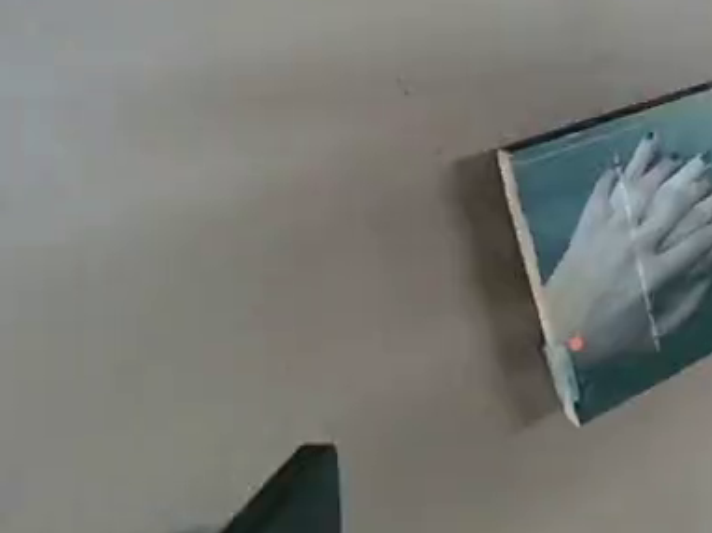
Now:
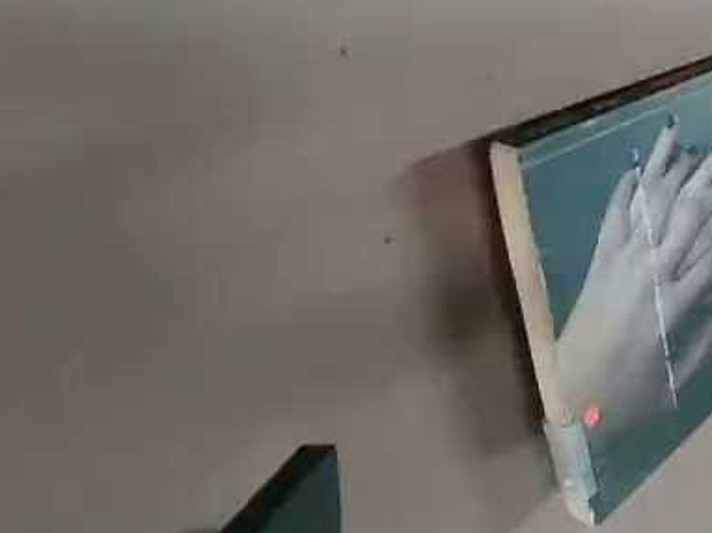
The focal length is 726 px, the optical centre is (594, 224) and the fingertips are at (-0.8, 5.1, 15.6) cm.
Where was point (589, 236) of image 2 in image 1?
[572, 215]
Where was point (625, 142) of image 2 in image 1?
[607, 148]
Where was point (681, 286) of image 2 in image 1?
[664, 257]
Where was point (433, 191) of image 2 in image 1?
[466, 182]
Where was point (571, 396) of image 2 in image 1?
[556, 327]
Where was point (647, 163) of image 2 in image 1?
[628, 164]
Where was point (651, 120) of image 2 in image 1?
[634, 132]
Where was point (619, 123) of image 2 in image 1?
[603, 135]
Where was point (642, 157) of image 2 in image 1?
[622, 159]
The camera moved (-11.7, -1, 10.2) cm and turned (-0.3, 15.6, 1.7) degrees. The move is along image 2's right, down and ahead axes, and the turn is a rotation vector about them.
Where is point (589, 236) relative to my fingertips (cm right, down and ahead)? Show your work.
In image 1: (572, 215)
Lens distortion: small
Corrected for the turn = (572, 215) rotated by (0.3, -15.6, -1.7) degrees = (367, 214)
Parallax in x = 367 − 589 = -222 px
Pixels from centre = 367 − 594 = -227 px
Depth = (focal length × move right − pixels from centre × move ahead) / parallax = (726 × (-11.7) − (-227) × 10.2) / (-222) = (-8494.2 − (-2315.4)) / (-222) = -6178.8 / (-222) = 27.8 cm
Right of the camera = (x − centre x) × depth / focal length = (589 − 594) × 27.8 / 726 = -0.2 cm
Down from the camera = (y − centre y) × depth / focal length = (236 − 224) × 27.8 / 726 = 0.5 cm
From the fingertips = (right, down, depth) − fingertips = (-0.2, 0.5, 27.8) − (-0.8, 5.1, 15.6) = (0.6, -4.6, 12.2) cm
Between the fingers? no
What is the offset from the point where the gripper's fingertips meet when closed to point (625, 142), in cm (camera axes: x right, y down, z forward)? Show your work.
In image 1: (607, 148)
Lens distortion: small
Corrected for the turn = (607, 148) rotated by (0.3, -15.6, -1.7) degrees = (403, 144)
Parallax in x = 403 − 625 = -222 px
Pixels from centre = 403 − 594 = -191 px
Depth = (focal length × move right − pixels from centre × move ahead) / parallax = (726 × (-11.7) − (-191) × 10.2) / (-222) = (-8494.2 − (-1948.2)) / (-222) = -6546 / (-222) = 29.5 cm
Right of the camera = (x − centre x) × depth / focal length = (625 − 594) × 29.5 / 726 = 1.3 cm
Down from the camera = (y − centre y) × depth / focal length = (142 − 224) × 29.5 / 726 = -3.3 cm
From the fingertips = (right, down, depth) − fingertips = (1.3, -3.3, 29.5) − (-0.8, 5.1, 15.6) = (2.1, -8.4, 13.9) cm
Between the fingers? no
